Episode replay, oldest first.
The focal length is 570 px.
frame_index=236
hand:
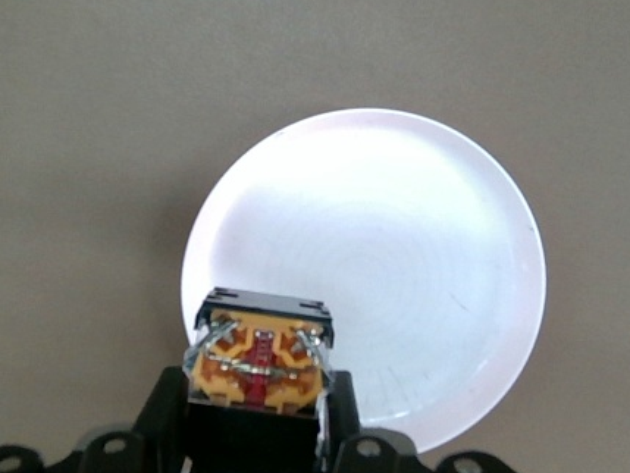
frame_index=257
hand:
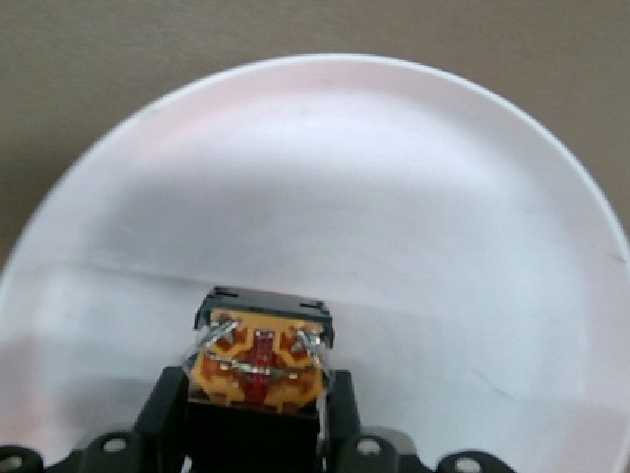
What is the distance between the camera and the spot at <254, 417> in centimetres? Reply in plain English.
It's 14 centimeters away.
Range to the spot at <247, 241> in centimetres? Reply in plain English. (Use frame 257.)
Approximately 16 centimeters.
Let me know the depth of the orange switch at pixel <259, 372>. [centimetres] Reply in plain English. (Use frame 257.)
14 centimeters.
